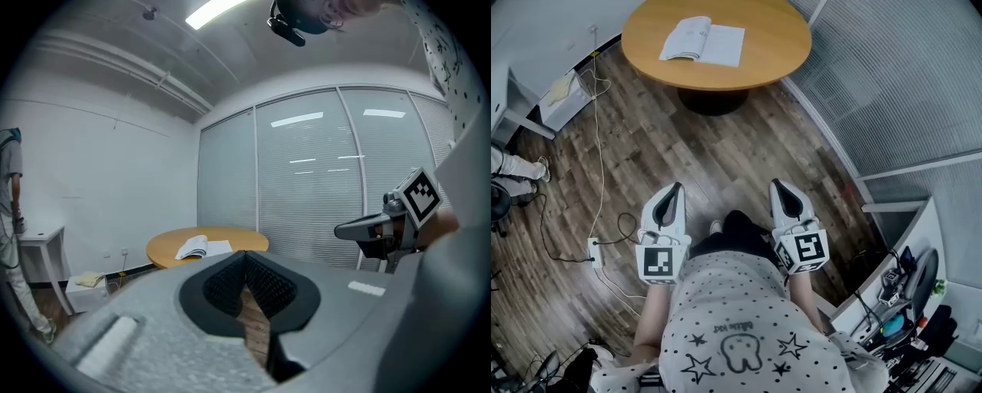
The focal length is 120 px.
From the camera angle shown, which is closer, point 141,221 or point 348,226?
point 348,226

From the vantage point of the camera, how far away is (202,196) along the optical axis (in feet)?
6.07

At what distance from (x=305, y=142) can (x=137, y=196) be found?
88.09 inches

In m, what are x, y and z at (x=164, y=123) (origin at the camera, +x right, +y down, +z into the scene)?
(-1.427, -1.276, 1.629)

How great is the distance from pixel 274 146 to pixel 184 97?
70.00 inches

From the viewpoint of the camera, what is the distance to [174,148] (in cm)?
180.9

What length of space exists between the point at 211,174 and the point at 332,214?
167.1 cm

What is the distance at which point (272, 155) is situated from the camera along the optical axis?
1295mm

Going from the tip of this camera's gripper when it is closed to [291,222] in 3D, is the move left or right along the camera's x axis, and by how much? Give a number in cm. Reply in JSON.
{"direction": "right", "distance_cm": 47.8}

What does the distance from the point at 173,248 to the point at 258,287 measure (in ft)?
2.73

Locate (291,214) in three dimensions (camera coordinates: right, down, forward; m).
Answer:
(0.486, 0.193, 1.154)

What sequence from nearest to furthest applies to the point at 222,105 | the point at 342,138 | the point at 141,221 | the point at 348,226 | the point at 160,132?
1. the point at 348,226
2. the point at 342,138
3. the point at 141,221
4. the point at 160,132
5. the point at 222,105

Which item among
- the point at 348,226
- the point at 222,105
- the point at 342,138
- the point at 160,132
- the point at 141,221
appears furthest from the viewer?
the point at 222,105

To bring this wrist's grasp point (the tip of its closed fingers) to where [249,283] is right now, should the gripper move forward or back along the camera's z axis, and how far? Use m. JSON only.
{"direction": "back", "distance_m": 0.021}

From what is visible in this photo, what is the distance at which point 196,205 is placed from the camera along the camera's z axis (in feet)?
6.20

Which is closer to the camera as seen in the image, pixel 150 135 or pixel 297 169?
pixel 297 169

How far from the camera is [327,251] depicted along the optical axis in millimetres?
928

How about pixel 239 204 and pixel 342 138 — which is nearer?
pixel 342 138

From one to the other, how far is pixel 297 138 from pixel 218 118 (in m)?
1.42

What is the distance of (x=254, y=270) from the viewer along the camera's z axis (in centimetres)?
8.6

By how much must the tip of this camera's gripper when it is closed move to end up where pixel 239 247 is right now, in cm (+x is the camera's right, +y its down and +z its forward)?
(-4.4, 32.3, 69.3)

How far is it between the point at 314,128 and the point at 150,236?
253.8cm

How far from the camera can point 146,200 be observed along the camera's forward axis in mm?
1386

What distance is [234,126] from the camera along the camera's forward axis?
1610 millimetres

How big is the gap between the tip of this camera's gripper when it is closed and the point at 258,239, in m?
0.92

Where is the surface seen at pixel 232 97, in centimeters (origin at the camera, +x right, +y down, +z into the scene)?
(-20.8, -173.5, 167.6)

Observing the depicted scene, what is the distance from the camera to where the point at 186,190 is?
6.367 feet
